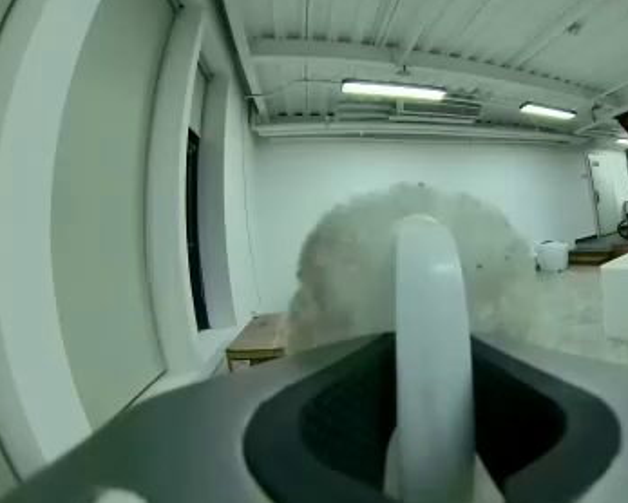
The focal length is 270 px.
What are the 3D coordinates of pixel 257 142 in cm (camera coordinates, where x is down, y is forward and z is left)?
(-135.9, 347.4, 77.1)

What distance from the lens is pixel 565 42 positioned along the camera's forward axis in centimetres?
138.3

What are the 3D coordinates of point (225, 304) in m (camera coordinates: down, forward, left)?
(0.415, 2.258, 0.691)

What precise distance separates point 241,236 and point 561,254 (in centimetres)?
451.1

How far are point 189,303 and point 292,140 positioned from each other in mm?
2642

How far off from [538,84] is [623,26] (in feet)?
3.83

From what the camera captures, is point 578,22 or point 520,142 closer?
point 578,22

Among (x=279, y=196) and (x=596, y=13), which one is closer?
(x=596, y=13)

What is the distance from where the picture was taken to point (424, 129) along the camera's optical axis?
307.9 cm

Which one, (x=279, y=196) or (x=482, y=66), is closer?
(x=482, y=66)

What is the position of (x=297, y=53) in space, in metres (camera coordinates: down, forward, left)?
(-1.648, 2.042, 0.249)

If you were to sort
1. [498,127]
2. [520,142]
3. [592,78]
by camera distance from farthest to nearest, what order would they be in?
[520,142] → [498,127] → [592,78]

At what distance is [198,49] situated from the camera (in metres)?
1.45

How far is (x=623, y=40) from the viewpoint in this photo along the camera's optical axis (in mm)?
1013

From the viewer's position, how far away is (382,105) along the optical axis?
3.09m

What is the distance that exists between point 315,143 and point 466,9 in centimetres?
241.4

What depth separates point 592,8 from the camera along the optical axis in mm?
871

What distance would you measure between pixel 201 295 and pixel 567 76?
4508 mm

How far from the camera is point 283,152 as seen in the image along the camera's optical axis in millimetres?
3493

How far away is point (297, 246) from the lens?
3533 millimetres

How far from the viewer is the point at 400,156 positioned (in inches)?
138.19

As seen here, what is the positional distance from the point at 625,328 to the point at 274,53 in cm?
353.0

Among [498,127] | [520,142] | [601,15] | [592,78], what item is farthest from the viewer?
[520,142]
